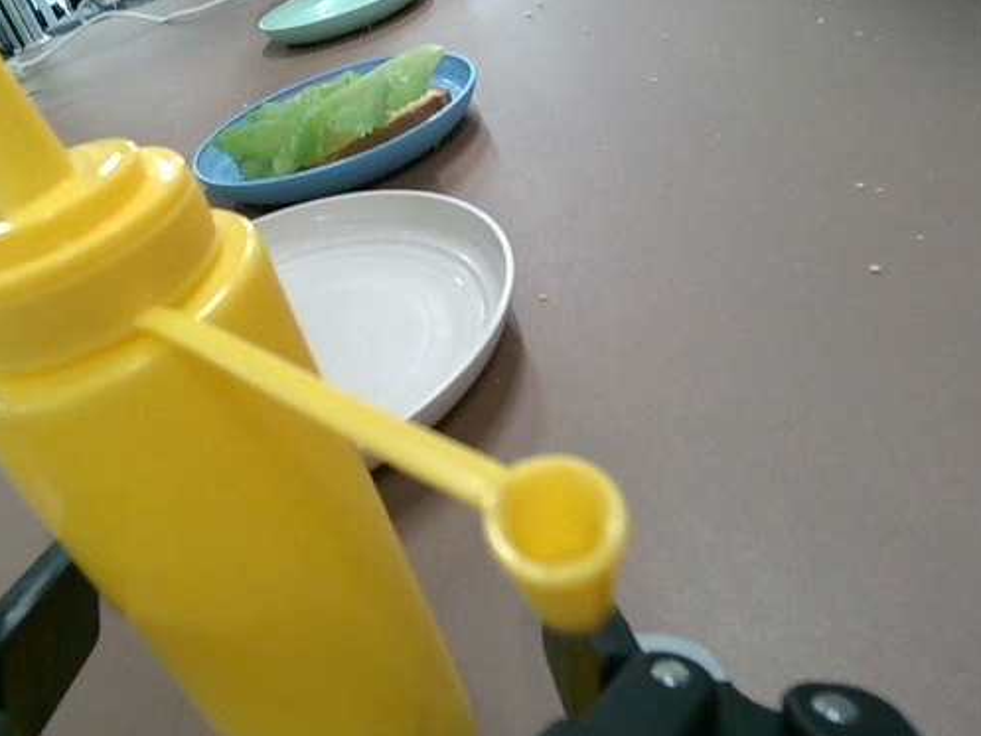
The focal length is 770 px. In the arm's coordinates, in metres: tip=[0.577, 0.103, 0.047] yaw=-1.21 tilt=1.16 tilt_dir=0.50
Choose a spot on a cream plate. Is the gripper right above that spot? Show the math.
Cream plate: pixel (397, 277)
Spot straight below the gripper: (400, 688)
Error right in the image ~ 0.009 m
Error up in the image ~ 0.182 m
Image right, in the arm's axes = (cos(yaw), sin(yaw)) = (cos(-1.21), sin(-1.21)) = (0.353, -0.936)
Image up, in the arm's axes = (-sin(yaw), cos(yaw)) = (0.936, 0.353)
Move = error right * image right + error up * image up = 0.009 * (0.353, -0.936) + 0.182 * (0.936, 0.353) = (0.174, 0.056) m
Goal = tip + move = (0.577, 0.103) + (0.174, 0.056) = (0.751, 0.159) m
Length of the move = sqrt(0.174**2 + 0.056**2) = 0.183 m
Lined up (within 0.02 m)? 0.183 >= 0.02, so no
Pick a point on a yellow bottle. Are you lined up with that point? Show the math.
Yellow bottle: pixel (229, 525)
Spot straight below the gripper: (400, 688)
Error right in the image ~ 0.009 m, ignoring height (the point only appears left of the landing spot because of the viewpoint)
Error up in the image ~ -0.039 m, ignoring height (the point only appears above the landing spot because of the viewpoint)
Image right, in the arm's axes = (cos(yaw), sin(yaw)) = (cos(-1.21), sin(-1.21)) = (0.353, -0.936)
Image up, in the arm's axes = (-sin(yaw), cos(yaw)) = (0.936, 0.353)
Move = error right * image right + error up * image up = 0.009 * (0.353, -0.936) + (-0.039) * (0.936, 0.353) = (-0.033, -0.022) m
Goal = tip + move = (0.577, 0.103) + (-0.033, -0.022) = (0.544, 0.081) m
Length of the move = sqrt((-0.033)**2 + (-0.022)**2) = 0.040 m
Lined up (within 0.02 m)? 0.040 >= 0.02, so no
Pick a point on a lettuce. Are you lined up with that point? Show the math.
Lettuce: pixel (287, 135)
Spot straight below the gripper: (400, 688)
Error right in the image ~ -0.050 m
Error up in the image ~ 0.344 m
Image right, in the arm's axes = (cos(yaw), sin(yaw)) = (cos(-1.21), sin(-1.21)) = (0.353, -0.936)
Image up, in the arm's axes = (-sin(yaw), cos(yaw)) = (0.936, 0.353)
Move = error right * image right + error up * image up = -0.050 * (0.353, -0.936) + 0.344 * (0.936, 0.353) = (0.304, 0.168) m
Goal = tip + move = (0.577, 0.103) + (0.304, 0.168) = (0.881, 0.271) m
Length of the move = sqrt(0.304**2 + 0.168**2) = 0.347 m
Lined up (within 0.02 m)? 0.347 >= 0.02, so no
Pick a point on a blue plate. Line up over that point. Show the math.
Blue plate: pixel (226, 178)
Spot straight below the gripper: (400, 688)
Error right in the image ~ -0.099 m
Error up in the image ~ 0.347 m
Image right, in the arm's axes = (cos(yaw), sin(yaw)) = (cos(-1.21), sin(-1.21)) = (0.353, -0.936)
Image up, in the arm's axes = (-sin(yaw), cos(yaw)) = (0.936, 0.353)
Move = error right * image right + error up * image up = -0.099 * (0.353, -0.936) + 0.347 * (0.936, 0.353) = (0.290, 0.215) m
Goal = tip + move = (0.577, 0.103) + (0.290, 0.215) = (0.867, 0.318) m
Length of the move = sqrt(0.290**2 + 0.215**2) = 0.361 m
Lined up before the move (within 0.02 m)? 0.361 >= 0.02, so no
